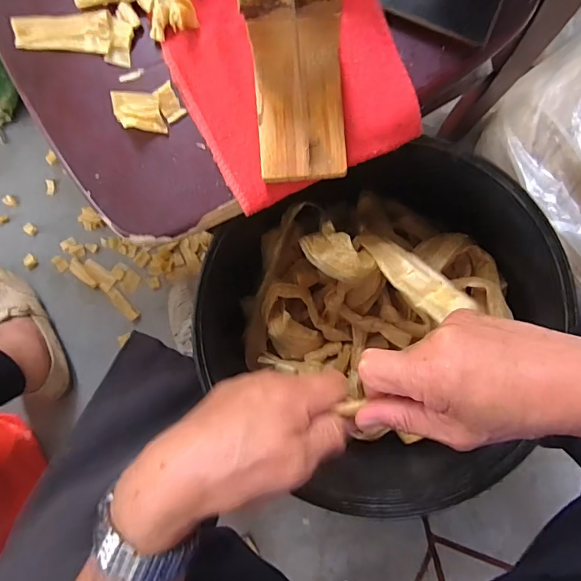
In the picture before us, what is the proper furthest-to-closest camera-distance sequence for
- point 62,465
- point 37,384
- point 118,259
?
point 118,259 > point 37,384 > point 62,465

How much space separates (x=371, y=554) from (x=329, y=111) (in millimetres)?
760

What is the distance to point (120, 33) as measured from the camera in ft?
1.101

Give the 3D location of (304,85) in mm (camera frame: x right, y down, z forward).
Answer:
(11, -144, 313)

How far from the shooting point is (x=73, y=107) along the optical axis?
1.135 feet

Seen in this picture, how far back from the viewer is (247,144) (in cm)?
33.0

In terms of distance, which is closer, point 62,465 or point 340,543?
point 62,465

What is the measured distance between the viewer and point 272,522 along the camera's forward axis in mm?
781

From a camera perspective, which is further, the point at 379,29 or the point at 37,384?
the point at 37,384

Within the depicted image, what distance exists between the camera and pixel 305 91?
313 mm

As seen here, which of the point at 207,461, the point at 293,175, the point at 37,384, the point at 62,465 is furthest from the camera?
the point at 37,384

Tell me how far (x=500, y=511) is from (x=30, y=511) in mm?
707

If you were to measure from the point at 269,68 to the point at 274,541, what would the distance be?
74.9 cm

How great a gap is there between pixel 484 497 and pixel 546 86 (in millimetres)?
657

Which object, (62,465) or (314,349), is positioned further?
(314,349)

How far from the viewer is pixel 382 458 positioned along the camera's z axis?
494mm

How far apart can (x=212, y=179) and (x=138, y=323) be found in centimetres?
50.8

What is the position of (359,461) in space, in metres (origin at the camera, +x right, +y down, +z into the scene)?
(0.078, 0.190, 0.497)

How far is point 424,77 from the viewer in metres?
0.331

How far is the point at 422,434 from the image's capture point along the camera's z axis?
26.3 centimetres

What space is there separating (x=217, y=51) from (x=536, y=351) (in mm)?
296

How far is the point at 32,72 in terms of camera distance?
0.348 metres

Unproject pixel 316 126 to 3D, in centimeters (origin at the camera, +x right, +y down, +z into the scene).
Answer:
(1.9, -11.5, 31.3)
